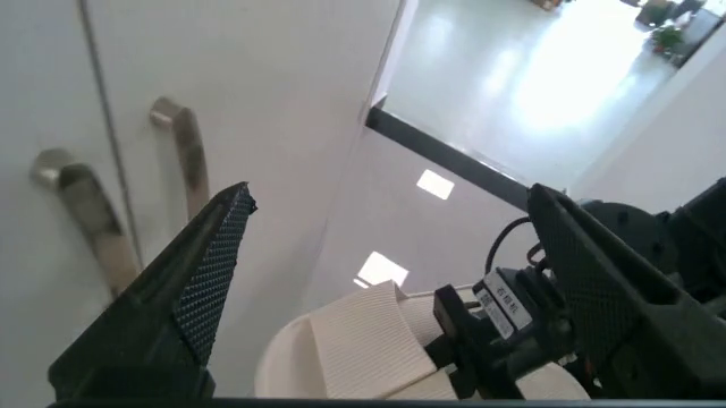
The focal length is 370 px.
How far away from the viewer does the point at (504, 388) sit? Approx. 0.257 m
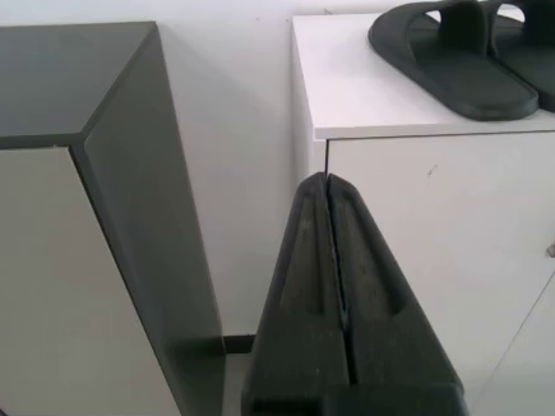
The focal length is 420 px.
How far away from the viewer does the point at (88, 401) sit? Approx. 0.639 m
